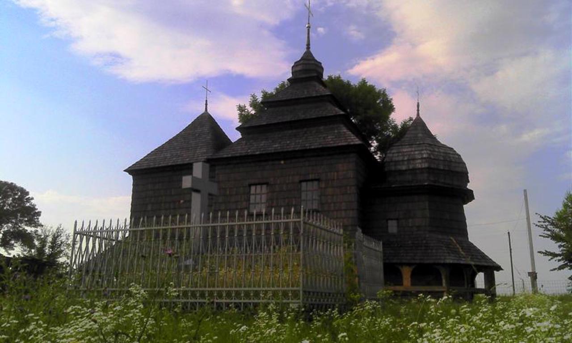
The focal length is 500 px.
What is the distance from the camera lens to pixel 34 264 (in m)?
21.2

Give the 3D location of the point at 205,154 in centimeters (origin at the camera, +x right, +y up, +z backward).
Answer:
(-341, 71, -2106)

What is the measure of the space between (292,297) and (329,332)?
1546 mm

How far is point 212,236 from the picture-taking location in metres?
10.3

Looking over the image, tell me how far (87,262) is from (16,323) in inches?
251

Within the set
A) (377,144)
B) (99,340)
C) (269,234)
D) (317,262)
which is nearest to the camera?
(99,340)

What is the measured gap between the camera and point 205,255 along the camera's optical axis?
32.3ft

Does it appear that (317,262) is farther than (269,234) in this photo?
No

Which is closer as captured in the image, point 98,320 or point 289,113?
point 98,320

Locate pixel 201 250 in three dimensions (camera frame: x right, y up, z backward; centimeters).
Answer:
(-169, -159, -993)

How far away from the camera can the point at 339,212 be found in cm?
1752

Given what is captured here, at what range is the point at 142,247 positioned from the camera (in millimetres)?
10734

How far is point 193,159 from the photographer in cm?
2105

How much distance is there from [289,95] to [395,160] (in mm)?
5378

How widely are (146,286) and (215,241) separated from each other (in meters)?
6.82

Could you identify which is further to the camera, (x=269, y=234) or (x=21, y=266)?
(x=269, y=234)

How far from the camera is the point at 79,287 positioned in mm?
10867

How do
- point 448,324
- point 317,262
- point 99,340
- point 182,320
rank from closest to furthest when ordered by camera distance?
point 99,340
point 448,324
point 182,320
point 317,262

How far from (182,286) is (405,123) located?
22547 mm

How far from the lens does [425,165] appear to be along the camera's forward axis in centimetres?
1914

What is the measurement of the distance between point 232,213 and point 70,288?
8.86m

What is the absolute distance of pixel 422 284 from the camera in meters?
18.4

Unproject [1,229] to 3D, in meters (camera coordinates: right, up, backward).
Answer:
(-25.36, -5.11, -44.09)
